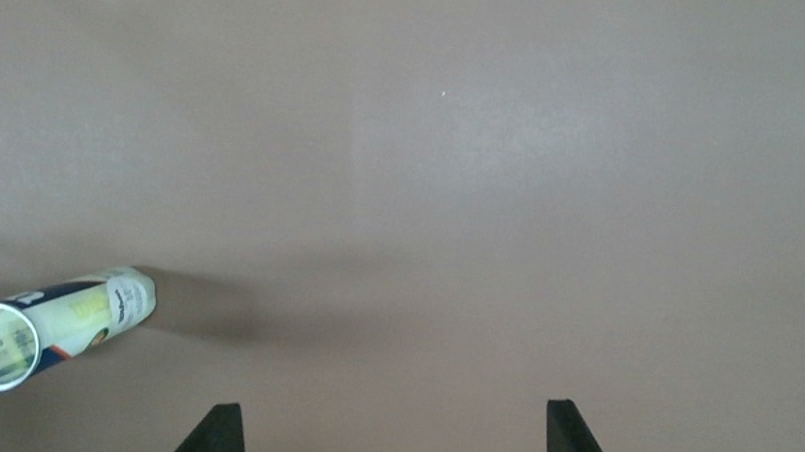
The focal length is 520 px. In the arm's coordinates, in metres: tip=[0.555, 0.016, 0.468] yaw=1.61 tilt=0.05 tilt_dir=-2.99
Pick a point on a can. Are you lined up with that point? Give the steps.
Can: pixel (51, 323)
Going straight down, the gripper lands at: (419, 246)
Error right in the image ≈ -0.317 m
Error up in the image ≈ -0.040 m
Image right, in the arm's axes = (cos(yaw), sin(yaw)) = (cos(1.61), sin(1.61)) = (-0.039, 0.999)
Image up, in the arm's axes = (-sin(yaw), cos(yaw)) = (-0.999, -0.039)
Move = error right × image right + error up × image up = -0.317 × (-0.039, 0.999) + (-0.040) × (-0.999, -0.039) = (0.052, -0.315) m
Target = tip + move = (0.555, 0.016) + (0.052, -0.315) = (0.607, -0.299) m
Distance to move = √(0.052² + (-0.315)²) = 0.319 m
Lined up (within 0.02 m)? 0.319 ≥ 0.02, so no
